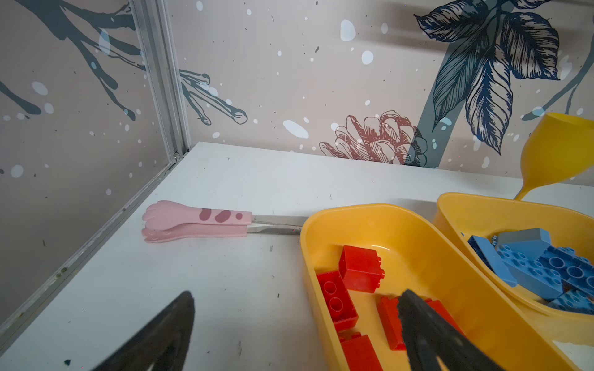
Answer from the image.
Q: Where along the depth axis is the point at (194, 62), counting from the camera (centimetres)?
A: About 42.5 cm
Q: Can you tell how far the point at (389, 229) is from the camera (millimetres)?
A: About 275 mm
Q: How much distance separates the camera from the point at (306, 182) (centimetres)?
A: About 40.4 cm
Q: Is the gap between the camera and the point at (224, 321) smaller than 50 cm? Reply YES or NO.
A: YES
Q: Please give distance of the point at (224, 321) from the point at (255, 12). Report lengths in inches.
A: About 18.0 in
